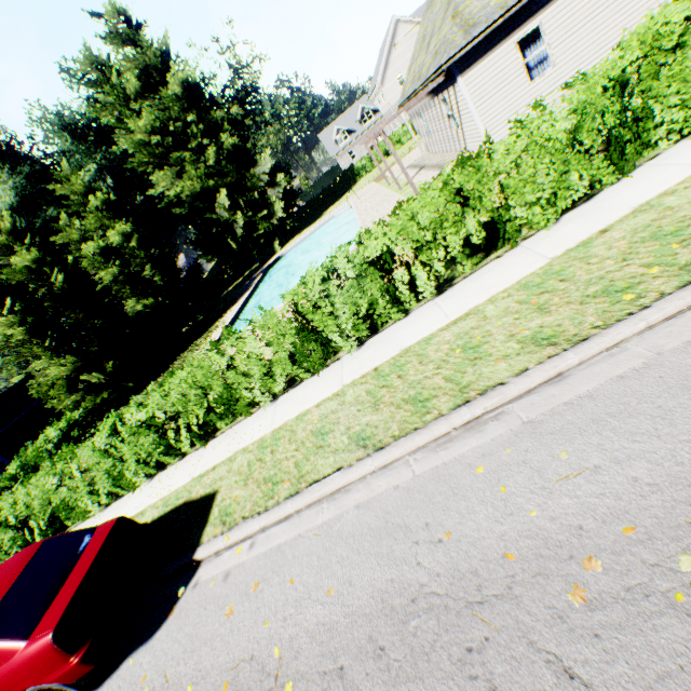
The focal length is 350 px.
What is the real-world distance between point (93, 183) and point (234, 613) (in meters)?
56.1

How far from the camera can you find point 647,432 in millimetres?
2879

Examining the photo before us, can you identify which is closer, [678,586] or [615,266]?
[678,586]

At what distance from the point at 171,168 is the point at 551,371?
41537mm

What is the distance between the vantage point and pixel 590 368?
12.0 ft

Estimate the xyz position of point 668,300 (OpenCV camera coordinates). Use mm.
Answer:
(3325, -461, 3553)

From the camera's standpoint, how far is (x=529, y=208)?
6.05 metres

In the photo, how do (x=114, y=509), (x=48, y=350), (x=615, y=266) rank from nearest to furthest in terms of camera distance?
(x=615, y=266)
(x=114, y=509)
(x=48, y=350)

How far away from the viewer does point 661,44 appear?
5098 mm

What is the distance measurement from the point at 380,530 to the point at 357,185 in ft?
137

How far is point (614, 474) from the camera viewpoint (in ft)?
9.17

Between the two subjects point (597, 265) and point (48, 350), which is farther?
point (48, 350)

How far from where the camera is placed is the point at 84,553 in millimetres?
4977

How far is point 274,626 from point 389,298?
5.22 metres

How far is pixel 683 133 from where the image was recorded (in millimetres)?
5418

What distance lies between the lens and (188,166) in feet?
109

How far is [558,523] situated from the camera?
2779 millimetres

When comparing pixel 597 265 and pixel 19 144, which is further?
pixel 19 144

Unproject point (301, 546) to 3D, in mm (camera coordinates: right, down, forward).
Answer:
(-538, 2479, 4254)

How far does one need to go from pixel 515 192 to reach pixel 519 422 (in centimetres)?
418

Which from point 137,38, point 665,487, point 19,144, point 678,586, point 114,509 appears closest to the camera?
point 678,586

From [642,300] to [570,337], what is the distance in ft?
2.56

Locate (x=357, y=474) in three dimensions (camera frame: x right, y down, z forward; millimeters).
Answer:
(162, 1679, 4496)
